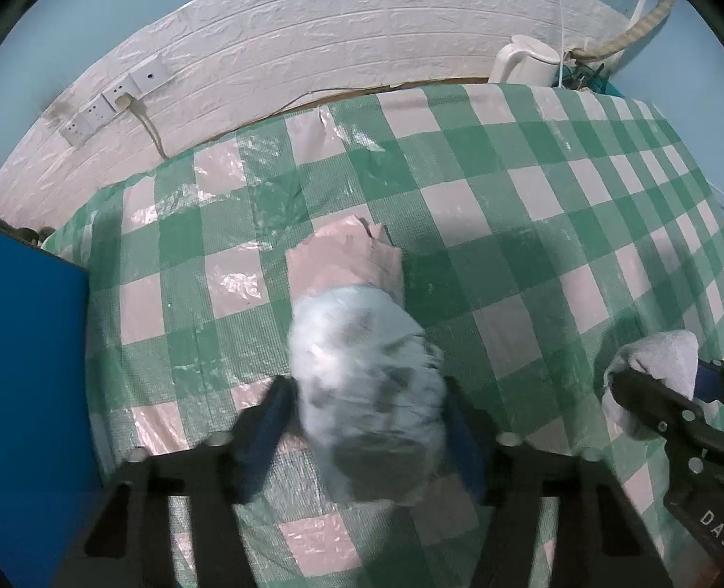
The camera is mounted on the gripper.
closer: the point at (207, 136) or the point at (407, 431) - the point at (407, 431)
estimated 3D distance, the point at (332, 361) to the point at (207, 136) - 0.788 m
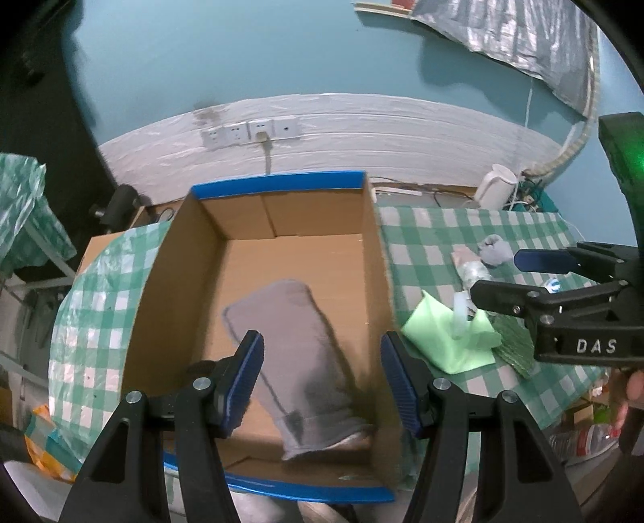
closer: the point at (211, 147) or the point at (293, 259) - the point at (293, 259)
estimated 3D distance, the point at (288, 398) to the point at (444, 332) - 0.207 m
